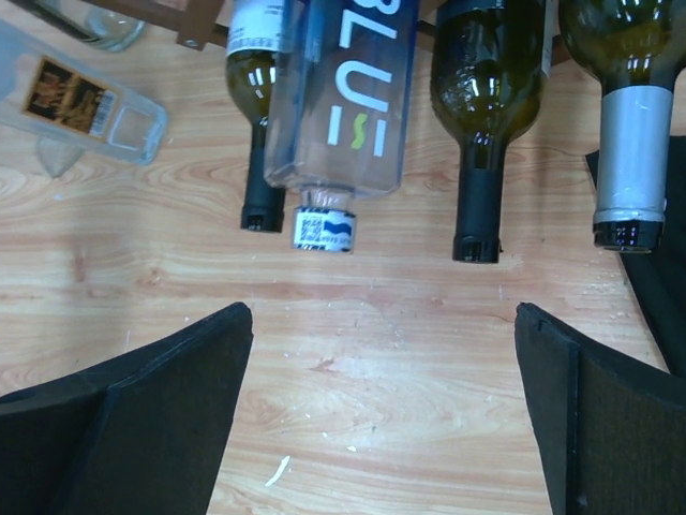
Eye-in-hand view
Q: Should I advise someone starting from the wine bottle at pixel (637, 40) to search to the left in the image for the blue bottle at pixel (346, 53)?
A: yes
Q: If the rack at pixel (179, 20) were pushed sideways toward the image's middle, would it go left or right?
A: right
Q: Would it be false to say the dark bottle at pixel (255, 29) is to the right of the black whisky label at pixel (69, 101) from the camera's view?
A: no
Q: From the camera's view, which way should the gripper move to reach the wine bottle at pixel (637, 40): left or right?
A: right
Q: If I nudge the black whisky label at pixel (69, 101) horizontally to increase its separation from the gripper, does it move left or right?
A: left
